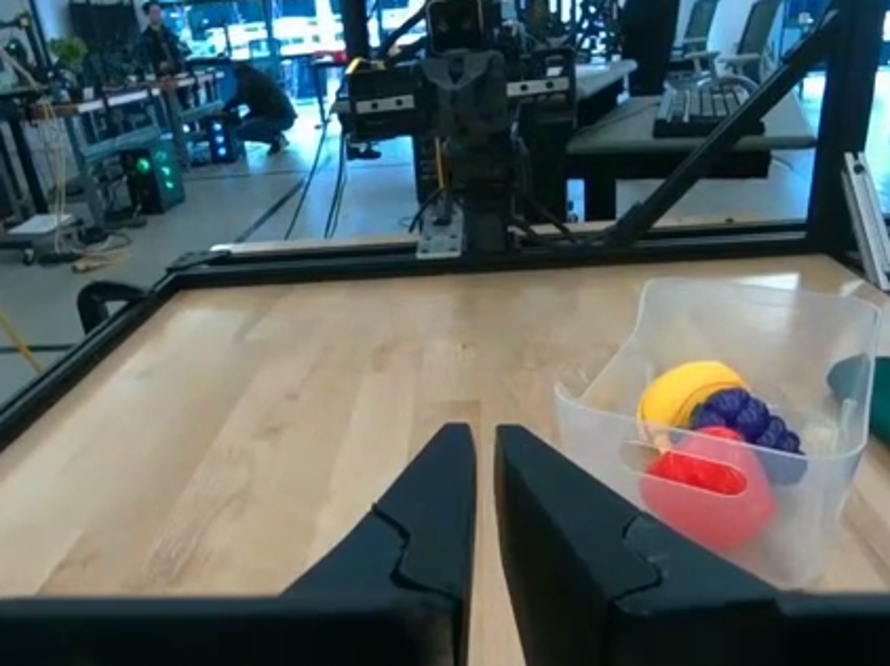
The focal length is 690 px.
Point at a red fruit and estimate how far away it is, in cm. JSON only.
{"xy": [703, 483], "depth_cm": 32.4}
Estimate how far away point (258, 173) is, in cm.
514.3
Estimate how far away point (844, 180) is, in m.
0.688
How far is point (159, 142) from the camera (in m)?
4.669
